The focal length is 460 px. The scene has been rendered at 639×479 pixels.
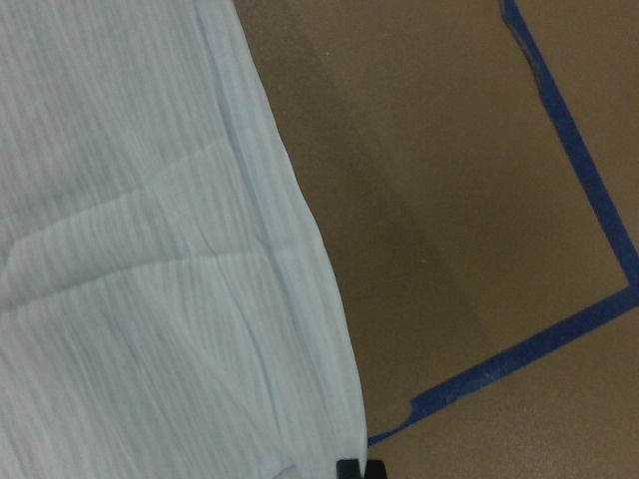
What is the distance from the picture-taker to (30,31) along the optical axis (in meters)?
0.19

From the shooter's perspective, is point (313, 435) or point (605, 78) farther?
point (605, 78)

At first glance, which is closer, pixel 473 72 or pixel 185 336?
pixel 185 336

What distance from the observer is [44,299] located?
188 millimetres

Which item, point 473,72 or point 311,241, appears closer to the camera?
point 311,241

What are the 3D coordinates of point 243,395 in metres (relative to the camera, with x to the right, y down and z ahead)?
(-0.032, 0.065, 0.189)

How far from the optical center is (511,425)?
0.664ft

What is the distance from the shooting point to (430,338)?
0.665ft

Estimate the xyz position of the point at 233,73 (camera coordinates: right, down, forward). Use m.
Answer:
(-0.037, -0.071, 0.198)

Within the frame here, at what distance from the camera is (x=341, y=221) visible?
0.667ft

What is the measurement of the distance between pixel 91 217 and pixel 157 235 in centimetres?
2.7

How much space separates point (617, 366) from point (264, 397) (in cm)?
15.8

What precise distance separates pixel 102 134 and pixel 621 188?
230 millimetres

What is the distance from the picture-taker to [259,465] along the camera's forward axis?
0.615ft

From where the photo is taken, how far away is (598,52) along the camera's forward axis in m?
0.21

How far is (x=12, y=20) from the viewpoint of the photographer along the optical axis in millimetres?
193

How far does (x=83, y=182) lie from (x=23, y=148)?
0.03 metres

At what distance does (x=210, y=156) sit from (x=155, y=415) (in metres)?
0.11

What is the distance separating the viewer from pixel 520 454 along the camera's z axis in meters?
0.20

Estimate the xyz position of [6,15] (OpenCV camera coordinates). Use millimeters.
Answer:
(-132, -94, 193)
